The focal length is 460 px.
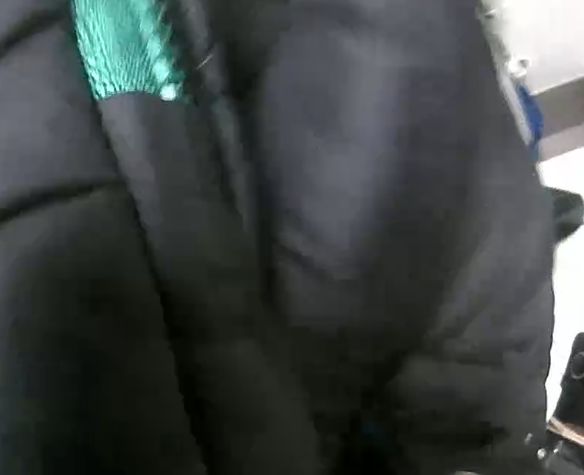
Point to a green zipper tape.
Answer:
(119, 19)

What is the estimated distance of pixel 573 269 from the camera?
86.79 inches

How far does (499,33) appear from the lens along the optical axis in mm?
2083

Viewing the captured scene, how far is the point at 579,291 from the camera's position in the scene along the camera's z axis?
213.9 cm

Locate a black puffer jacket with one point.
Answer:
(207, 264)

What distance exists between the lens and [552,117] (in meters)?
2.56
